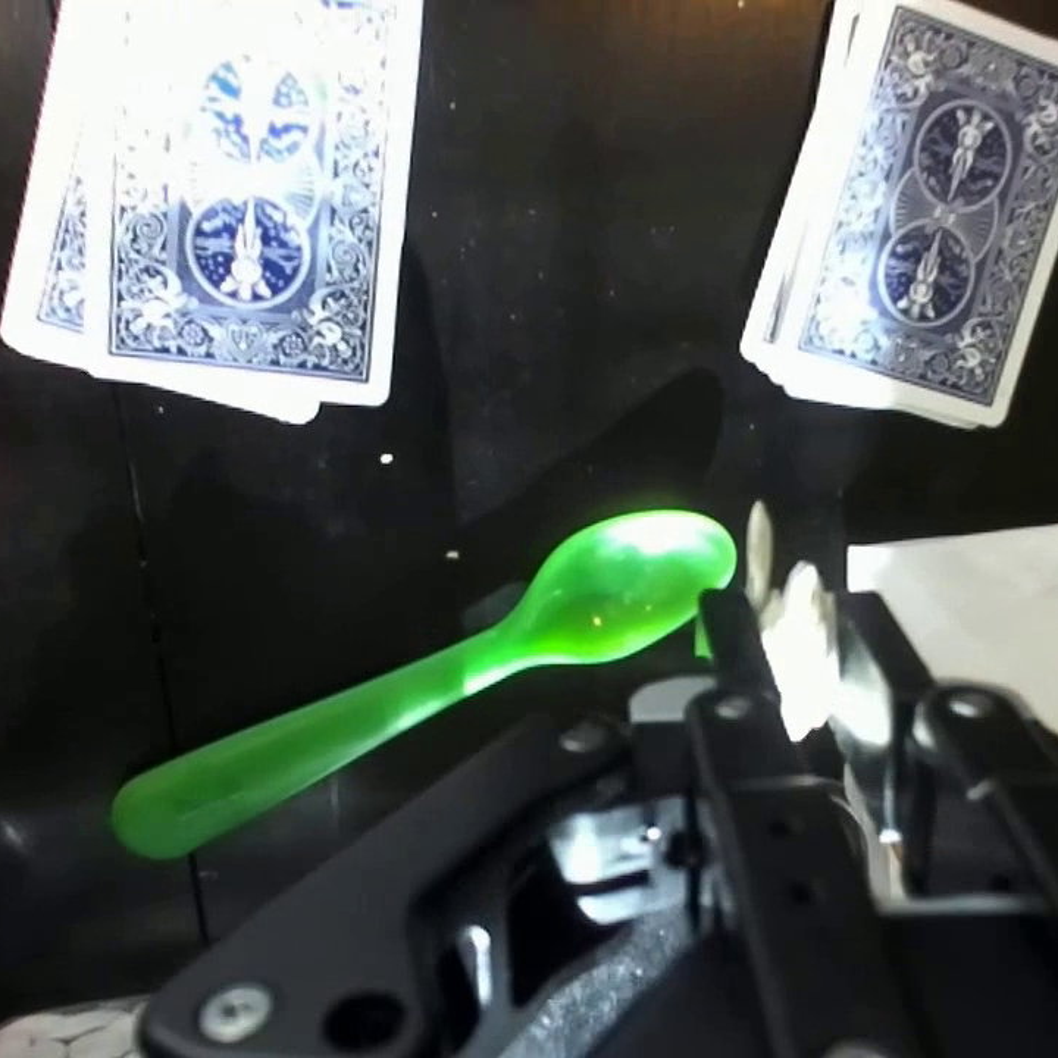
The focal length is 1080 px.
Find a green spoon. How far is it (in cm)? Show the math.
Position in the image: (613, 597)
Edges: (118, 835), (727, 531)
Size in the image = √((727 − 118)² + (835 − 531)²) = 681 px
Actual size ≈ 16.0 cm
Depth = focal length × actual size ÷ size in the image = 1080 × 16.0 ÷ 681 = 25.4 cm
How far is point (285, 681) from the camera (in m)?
0.258
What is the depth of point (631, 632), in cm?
26.0
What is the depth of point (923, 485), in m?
0.274
